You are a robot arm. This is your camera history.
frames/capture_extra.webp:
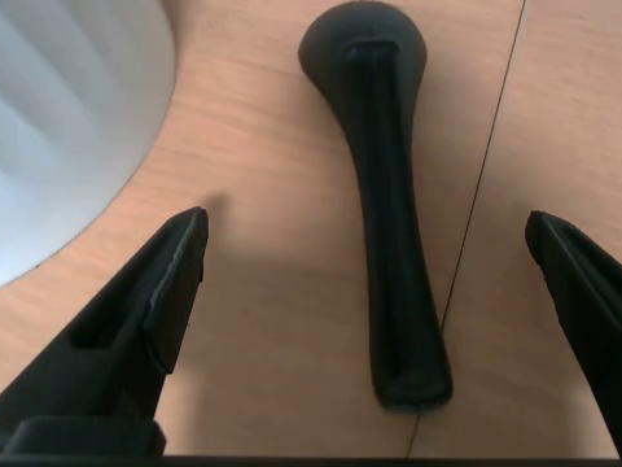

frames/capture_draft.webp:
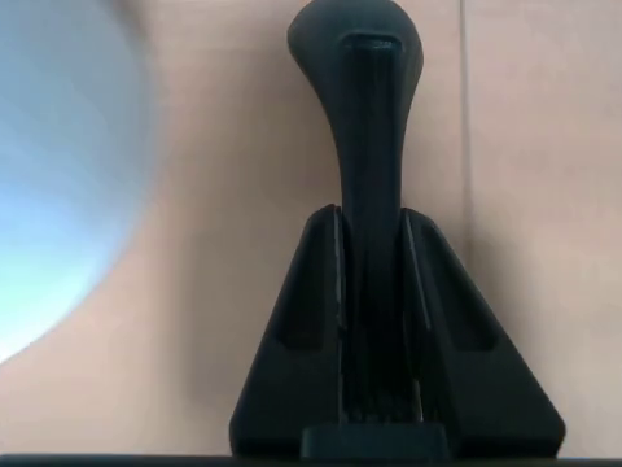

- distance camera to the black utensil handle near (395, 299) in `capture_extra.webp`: 0.134 metres
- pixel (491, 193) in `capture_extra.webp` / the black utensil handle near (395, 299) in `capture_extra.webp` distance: 0.063 metres
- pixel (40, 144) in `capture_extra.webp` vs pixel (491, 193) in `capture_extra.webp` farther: pixel (491, 193) in `capture_extra.webp`
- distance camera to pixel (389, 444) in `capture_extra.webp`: 0.133 metres
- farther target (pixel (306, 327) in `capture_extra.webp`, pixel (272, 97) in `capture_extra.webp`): pixel (272, 97) in `capture_extra.webp`
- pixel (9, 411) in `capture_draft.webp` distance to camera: 0.160 metres
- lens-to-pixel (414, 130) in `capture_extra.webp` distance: 0.172 metres
